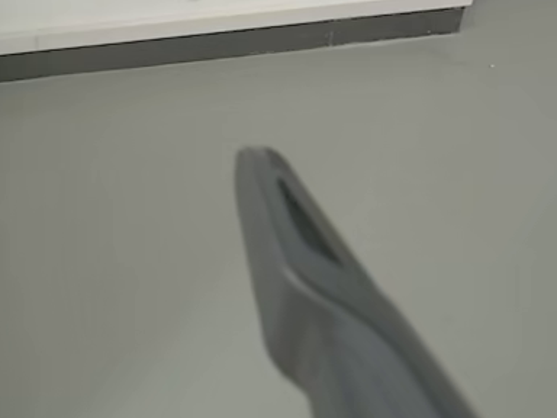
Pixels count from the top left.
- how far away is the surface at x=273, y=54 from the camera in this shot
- about 102.0 centimetres
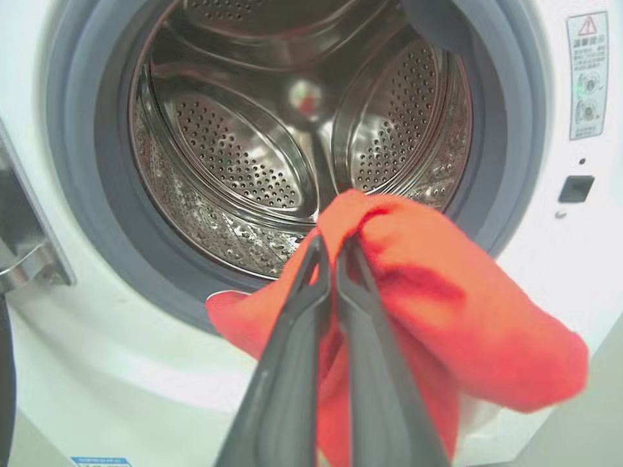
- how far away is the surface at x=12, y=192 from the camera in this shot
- about 22.6 centimetres
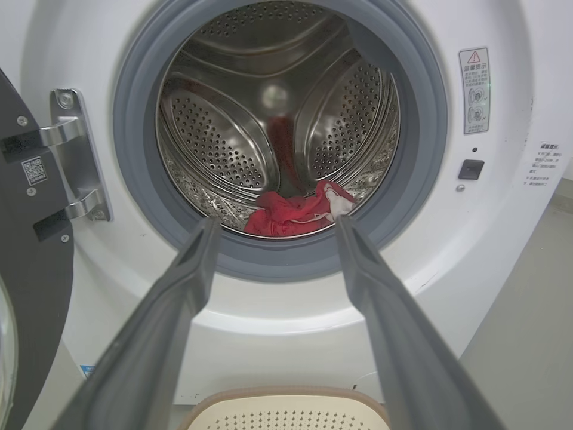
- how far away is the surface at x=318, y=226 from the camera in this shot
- about 51.2 centimetres
